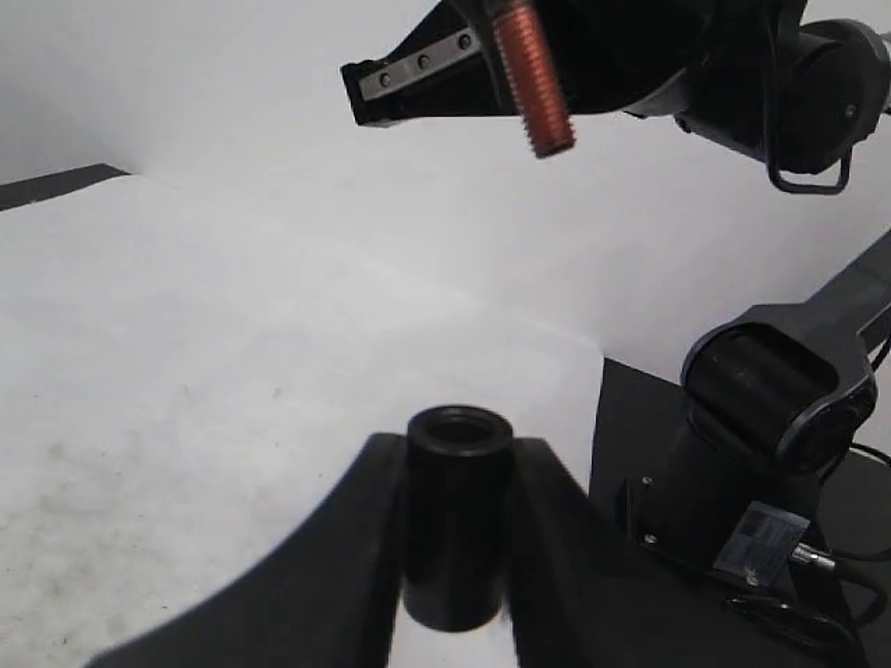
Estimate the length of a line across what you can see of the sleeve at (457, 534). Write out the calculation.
True size ≈ 3.6 cm
Opposite edges: (455, 632), (461, 405)
Size in the image = √((461 − 455)² + (632 − 405)²) = 227 px
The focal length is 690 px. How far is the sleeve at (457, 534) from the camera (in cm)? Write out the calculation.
Depth = focal length × true size ÷ size in the image = 690 × 3.6 ÷ 227 = 10.9 cm
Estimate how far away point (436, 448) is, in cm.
10.4
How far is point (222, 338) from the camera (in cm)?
56.8
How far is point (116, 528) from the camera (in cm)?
37.5
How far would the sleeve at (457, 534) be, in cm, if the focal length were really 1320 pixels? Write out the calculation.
Depth = focal length × true size ÷ size in the image = 1320 × 3.6 ÷ 227 = 20.9 cm
